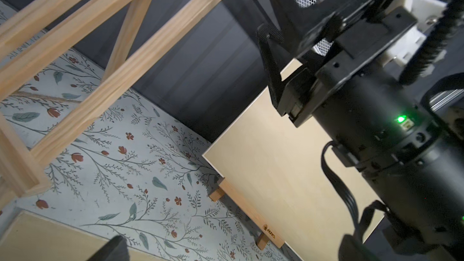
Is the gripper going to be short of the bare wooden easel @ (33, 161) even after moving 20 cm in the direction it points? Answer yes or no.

No

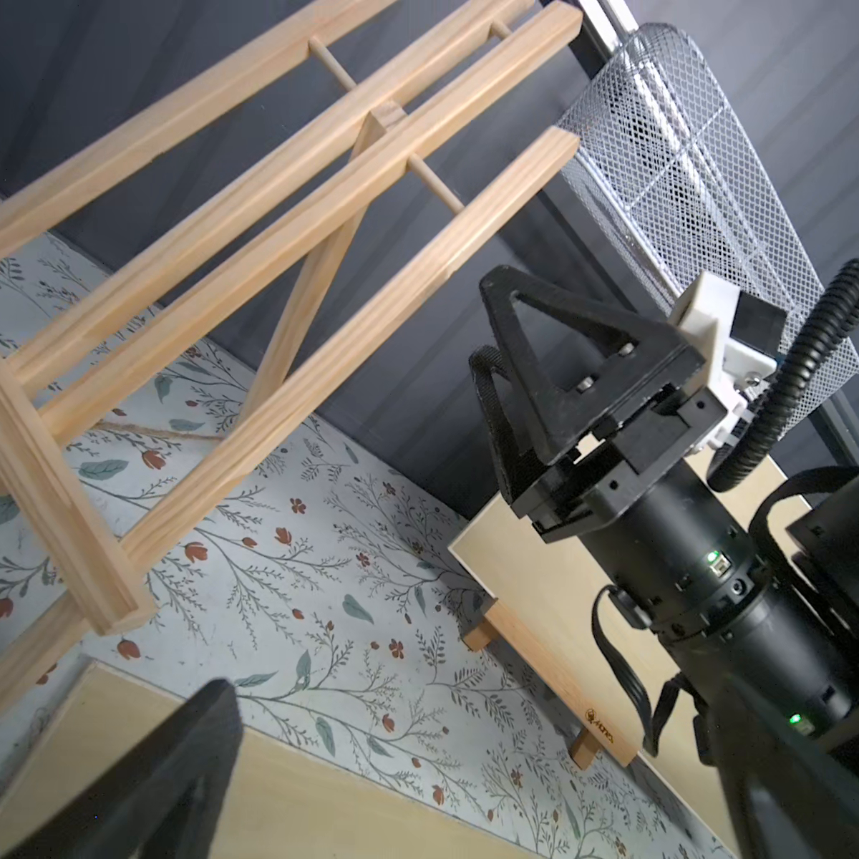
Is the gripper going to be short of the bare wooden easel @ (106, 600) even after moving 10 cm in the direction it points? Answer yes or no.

No

